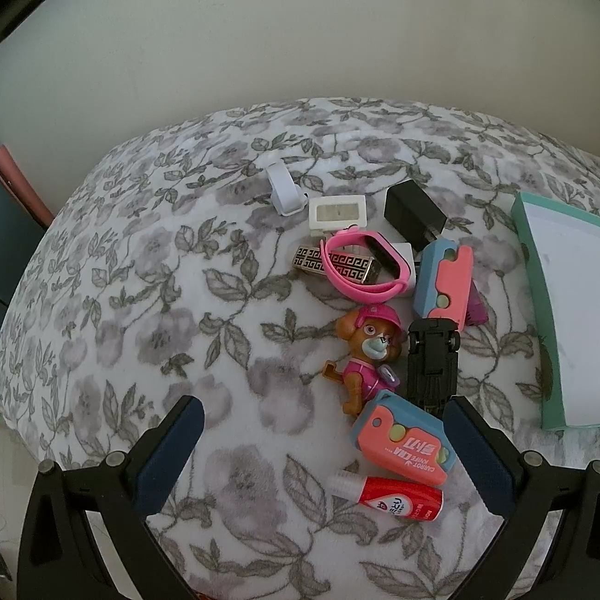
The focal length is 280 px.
- Check whether the width of the pink watch is under 10 centimeters. Yes or no?
- Yes
- In terms of distance to the camera, which is greater: the pink watch or the red tube seen at <401, 499>?
- The pink watch sits farther back.
